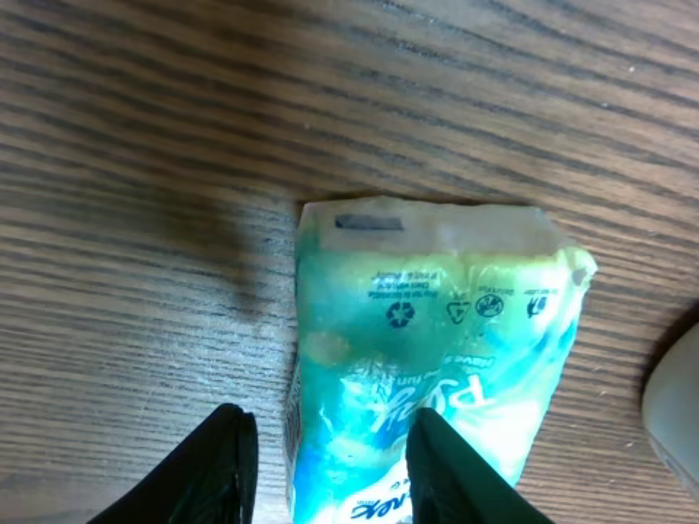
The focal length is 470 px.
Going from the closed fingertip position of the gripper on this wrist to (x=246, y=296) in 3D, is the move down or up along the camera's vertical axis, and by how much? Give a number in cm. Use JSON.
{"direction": "up", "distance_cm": 2.6}

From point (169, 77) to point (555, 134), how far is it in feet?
0.25

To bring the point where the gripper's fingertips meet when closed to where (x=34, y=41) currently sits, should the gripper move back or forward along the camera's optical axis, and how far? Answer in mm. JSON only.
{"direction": "back", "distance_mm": 17}

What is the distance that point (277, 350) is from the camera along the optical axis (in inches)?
4.50

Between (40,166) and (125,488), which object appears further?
(125,488)

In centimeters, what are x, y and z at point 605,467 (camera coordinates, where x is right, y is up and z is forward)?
(7.9, -6.4, 15.0)

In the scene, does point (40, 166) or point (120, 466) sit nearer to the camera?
point (40, 166)

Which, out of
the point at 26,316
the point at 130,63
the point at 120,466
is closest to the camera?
the point at 130,63

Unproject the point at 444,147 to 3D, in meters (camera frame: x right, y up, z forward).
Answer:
(0.019, 0.023, 0.095)

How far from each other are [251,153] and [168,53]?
22 millimetres

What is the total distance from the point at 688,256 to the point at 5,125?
0.15 m

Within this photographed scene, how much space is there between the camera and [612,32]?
0.291 feet

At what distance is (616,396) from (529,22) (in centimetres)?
10.3

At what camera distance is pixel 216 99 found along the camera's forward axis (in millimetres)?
86

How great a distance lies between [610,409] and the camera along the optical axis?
13.7 cm

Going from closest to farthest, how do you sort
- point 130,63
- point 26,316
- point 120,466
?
point 130,63 < point 26,316 < point 120,466

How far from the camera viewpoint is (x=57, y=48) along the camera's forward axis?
7.9cm

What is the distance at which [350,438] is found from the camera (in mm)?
95

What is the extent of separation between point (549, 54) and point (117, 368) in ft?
0.38

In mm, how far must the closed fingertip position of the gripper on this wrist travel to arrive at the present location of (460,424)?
29

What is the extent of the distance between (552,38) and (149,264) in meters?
0.09

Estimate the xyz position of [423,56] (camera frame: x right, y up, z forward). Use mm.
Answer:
(13, 37, 87)

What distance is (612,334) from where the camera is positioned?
124 millimetres

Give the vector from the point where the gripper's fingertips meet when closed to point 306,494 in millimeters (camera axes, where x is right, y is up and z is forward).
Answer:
(-4, -17, 9)

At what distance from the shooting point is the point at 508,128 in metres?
0.10

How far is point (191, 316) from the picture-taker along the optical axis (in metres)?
0.11

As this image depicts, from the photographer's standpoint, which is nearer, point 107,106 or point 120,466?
point 107,106
